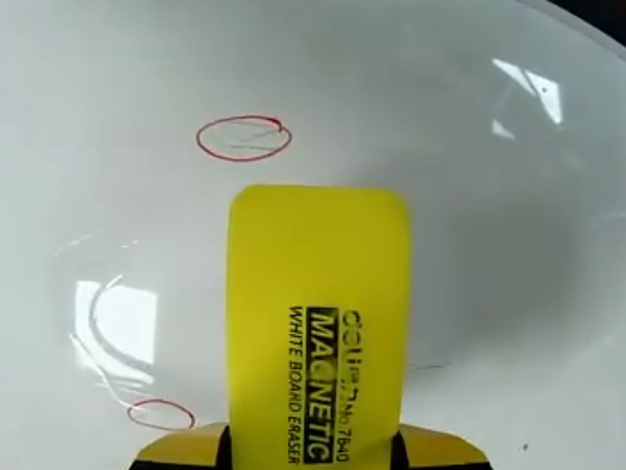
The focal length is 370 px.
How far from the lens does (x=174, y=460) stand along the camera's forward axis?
0.231ft

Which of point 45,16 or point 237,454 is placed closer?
point 237,454

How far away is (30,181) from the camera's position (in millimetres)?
179

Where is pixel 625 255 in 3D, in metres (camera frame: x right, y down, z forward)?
(0.213, 0.008, 0.188)

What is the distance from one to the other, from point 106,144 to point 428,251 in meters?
0.184

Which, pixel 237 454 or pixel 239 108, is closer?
pixel 237 454

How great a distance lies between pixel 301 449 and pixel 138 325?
13.2 centimetres

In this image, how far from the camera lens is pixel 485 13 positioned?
0.191 m

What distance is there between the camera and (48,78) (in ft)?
0.598

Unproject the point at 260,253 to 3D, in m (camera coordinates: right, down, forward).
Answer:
(-0.012, 0.004, 0.088)

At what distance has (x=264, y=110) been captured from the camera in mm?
184

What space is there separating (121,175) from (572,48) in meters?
0.303

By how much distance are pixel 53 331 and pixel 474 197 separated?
0.251 meters

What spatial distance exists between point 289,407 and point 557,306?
0.183 meters

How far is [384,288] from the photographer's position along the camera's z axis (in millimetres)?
90

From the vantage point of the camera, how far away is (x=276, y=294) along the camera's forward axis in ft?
0.284

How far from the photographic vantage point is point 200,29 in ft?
0.609

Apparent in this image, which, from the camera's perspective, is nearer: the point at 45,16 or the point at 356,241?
the point at 356,241

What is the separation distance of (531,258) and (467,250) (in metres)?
0.043

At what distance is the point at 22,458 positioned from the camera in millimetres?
170

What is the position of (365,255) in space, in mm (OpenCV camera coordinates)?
(13, 5, 90)
